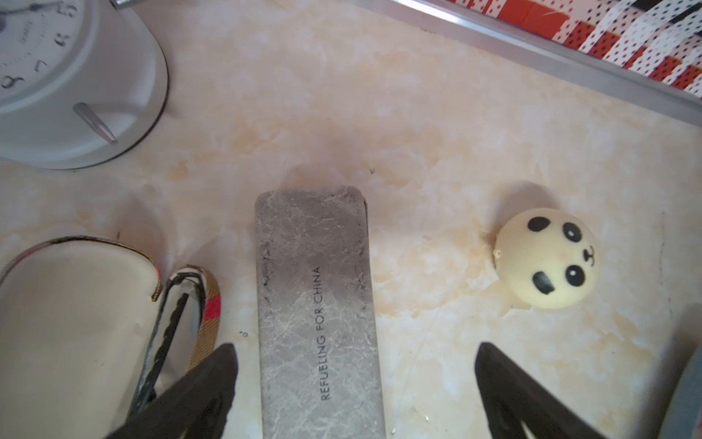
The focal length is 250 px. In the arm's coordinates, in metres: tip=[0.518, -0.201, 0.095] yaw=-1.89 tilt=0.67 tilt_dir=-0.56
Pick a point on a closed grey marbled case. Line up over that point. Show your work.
Closed grey marbled case: pixel (315, 304)
Going straight down, the gripper lands at: (339, 326)
Offset right in the image: about -0.014 m
Offset up in the image: about 0.012 m
Image right, in the arm's axes = (cos(yaw), sin(yaw)) = (cos(-1.89), sin(-1.89)) = (-0.314, -0.949)
Image up, in the arm's axes = (-sin(yaw), cos(yaw)) = (0.949, -0.314)
Move = offset right * image right + offset up * image up = -0.014 * (-0.314, -0.949) + 0.012 * (0.949, -0.314) = (0.016, 0.010) m
Target = tip + move = (0.518, -0.201) + (0.016, 0.010) = (0.534, -0.191) m
Distance to move = sqrt(0.016^2 + 0.010^2) = 0.019 m
Already lined up (within 0.02 m)? 0.019 < 0.02, so yes
